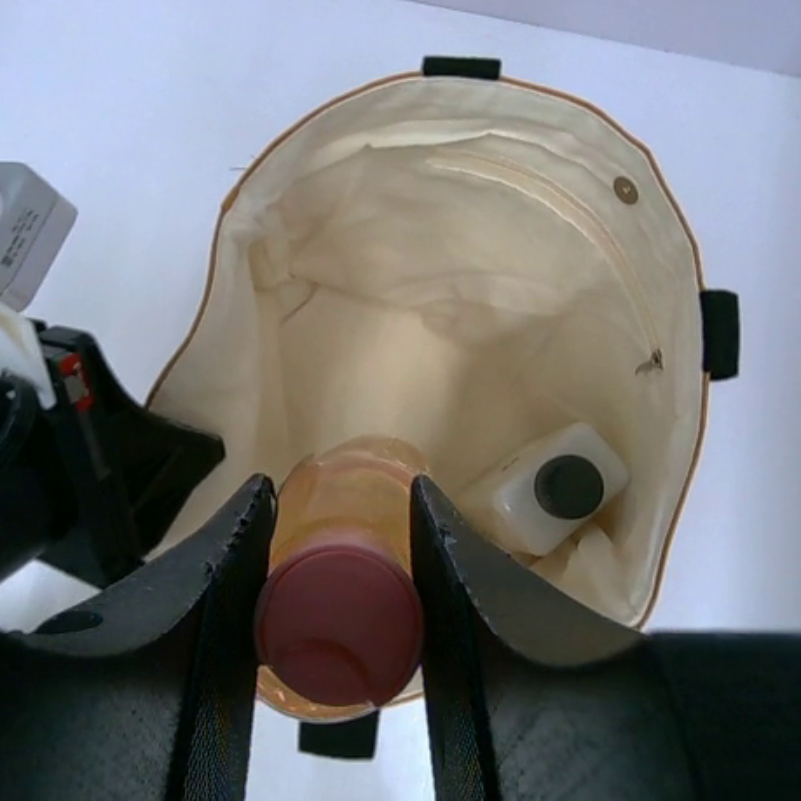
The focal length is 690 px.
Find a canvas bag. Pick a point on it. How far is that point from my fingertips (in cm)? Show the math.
Where the fingertips would meet: pixel (340, 481), depth ~ 14.9 cm
Canvas bag: pixel (456, 273), depth ~ 46.1 cm
Ahead = object depth - fingertip depth = 46.1 - 14.9 = 31.2 cm
Right of the fingertips ~ 7.0 cm
Down from the fingertips ~ -9.8 cm
Total distance = sqrt(ahead**2 + right**2 + down**2) = sqrt(31.2**2 + 7.0**2 + (-9.8)**2) = 33.4 cm
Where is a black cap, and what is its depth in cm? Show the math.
Position in the image: (569, 482)
Edges: (534, 487), (602, 487)
Size in the image = 602 - 534 = 68 px
Actual size ~ 3.6 cm
Distance = focal length * actual size / size in the image = 690 * 3.6 / 68 = 36.5 cm
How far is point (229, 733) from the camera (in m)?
0.09
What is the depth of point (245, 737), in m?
0.11
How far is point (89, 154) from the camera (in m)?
0.60
